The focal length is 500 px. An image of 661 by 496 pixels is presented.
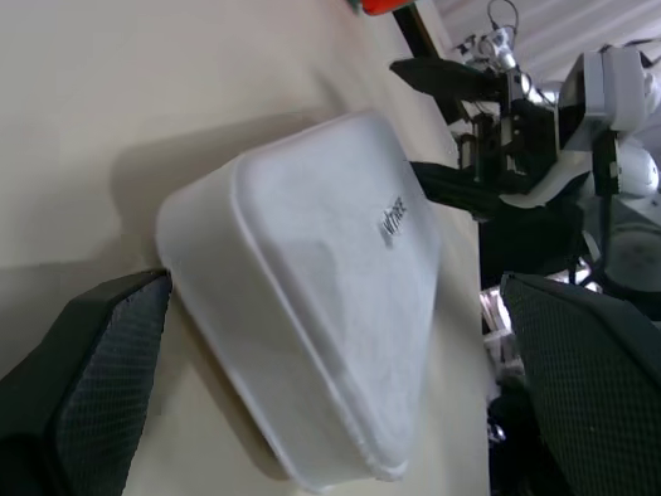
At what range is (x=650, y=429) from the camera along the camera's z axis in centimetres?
6.3

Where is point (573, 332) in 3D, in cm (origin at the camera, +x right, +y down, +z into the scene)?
(3.8, 1.3, 7.9)

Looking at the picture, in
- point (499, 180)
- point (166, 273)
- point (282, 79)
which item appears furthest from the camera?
point (499, 180)

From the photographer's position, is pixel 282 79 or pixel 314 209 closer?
pixel 314 209

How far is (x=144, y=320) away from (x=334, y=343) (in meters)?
0.04

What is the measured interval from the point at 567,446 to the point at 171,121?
117mm

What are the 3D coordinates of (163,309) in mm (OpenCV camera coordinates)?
(-31, 11, 91)

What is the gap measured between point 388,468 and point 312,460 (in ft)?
0.06

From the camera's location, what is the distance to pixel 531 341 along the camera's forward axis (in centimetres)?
9.2

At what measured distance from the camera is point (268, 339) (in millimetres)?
101

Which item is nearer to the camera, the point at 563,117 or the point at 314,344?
the point at 314,344

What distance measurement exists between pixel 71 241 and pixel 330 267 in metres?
0.06

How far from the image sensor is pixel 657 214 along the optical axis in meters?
0.32

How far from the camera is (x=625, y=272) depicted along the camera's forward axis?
0.35 metres

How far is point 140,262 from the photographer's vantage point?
0.350 feet

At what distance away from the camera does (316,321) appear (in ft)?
0.34

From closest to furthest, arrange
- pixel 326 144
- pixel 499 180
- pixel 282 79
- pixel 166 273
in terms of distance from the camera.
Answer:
pixel 166 273
pixel 326 144
pixel 282 79
pixel 499 180

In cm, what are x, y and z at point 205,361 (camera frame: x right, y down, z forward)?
(-2.9, 2.7, 11.4)

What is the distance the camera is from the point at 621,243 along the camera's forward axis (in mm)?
342

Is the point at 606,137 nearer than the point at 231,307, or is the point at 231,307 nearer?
the point at 231,307

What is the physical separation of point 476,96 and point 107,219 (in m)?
0.29

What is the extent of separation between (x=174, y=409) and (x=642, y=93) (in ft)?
0.83

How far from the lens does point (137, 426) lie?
8.1 cm
